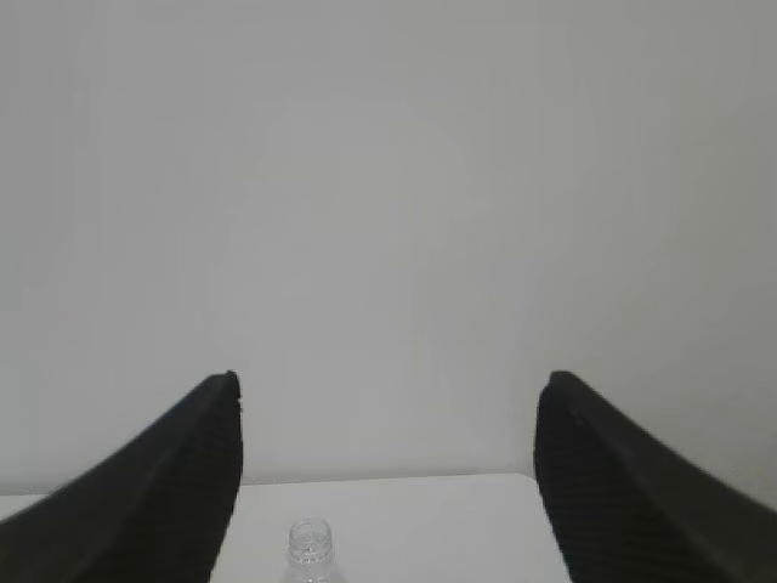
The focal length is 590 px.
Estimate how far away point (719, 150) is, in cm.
63.0
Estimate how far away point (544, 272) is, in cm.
66.2
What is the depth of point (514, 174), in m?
0.63
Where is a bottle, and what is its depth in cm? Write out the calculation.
Pixel: (311, 552)
Endpoints: (288, 550), (333, 550)
Apparent size = 333 − 288 = 45 px
Physical size ≈ 3.0 cm
Depth = focal length × physical size / apparent size = 590 × 3.0 / 45 = 39.3 cm
